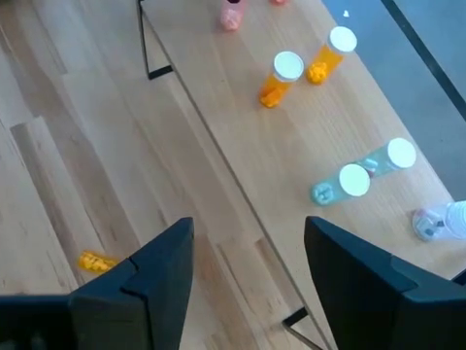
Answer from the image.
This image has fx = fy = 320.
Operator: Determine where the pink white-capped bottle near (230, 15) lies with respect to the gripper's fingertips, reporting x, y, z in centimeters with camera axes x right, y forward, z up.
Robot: [-0.4, 22.4, 18.8]
